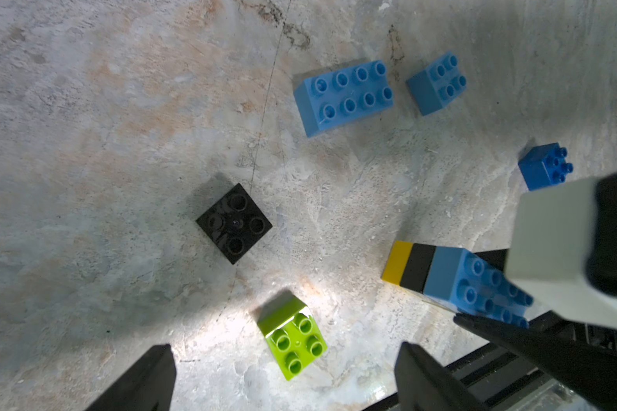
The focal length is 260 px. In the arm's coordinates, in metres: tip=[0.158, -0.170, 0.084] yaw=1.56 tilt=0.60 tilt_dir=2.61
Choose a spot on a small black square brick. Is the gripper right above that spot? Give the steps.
Small black square brick: pixel (235, 224)
Where the gripper would land: (244, 296)
Offset right in the image ≈ -0.009 m
Offset up in the image ≈ 0.044 m
Image right, in the arm's axes = (cos(yaw), sin(yaw)) = (cos(1.56), sin(1.56)) = (0.011, 1.000)
Image up, in the arm's axes = (-sin(yaw), cos(yaw)) = (-1.000, 0.011)
Move = offset right * image right + offset up * image up = -0.009 * (0.011, 1.000) + 0.044 * (-1.000, 0.011) = (-0.044, -0.009) m
Target = tip + move = (0.158, -0.170) + (-0.044, -0.009) = (0.114, -0.179) m
Length of the move = sqrt((-0.044)^2 + (-0.009)^2) = 0.045 m
Lined up (within 0.02 m)? 0.045 >= 0.02, so no
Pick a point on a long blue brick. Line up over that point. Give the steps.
Long blue brick: pixel (339, 97)
Where the gripper would land: (244, 296)
Offset right in the image ≈ 0.058 m
Offset up in the image ≈ 0.123 m
Image right, in the arm's axes = (cos(yaw), sin(yaw)) = (cos(1.56), sin(1.56)) = (0.011, 1.000)
Image up, in the arm's axes = (-sin(yaw), cos(yaw)) = (-1.000, 0.011)
Move = offset right * image right + offset up * image up = 0.058 * (0.011, 1.000) + 0.123 * (-1.000, 0.011) = (-0.122, 0.059) m
Target = tip + move = (0.158, -0.170) + (-0.122, 0.059) = (0.036, -0.111) m
Length of the move = sqrt((-0.122)^2 + 0.059^2) = 0.136 m
Lined up to begin with (within 0.02 m)? 0.136 >= 0.02, so no
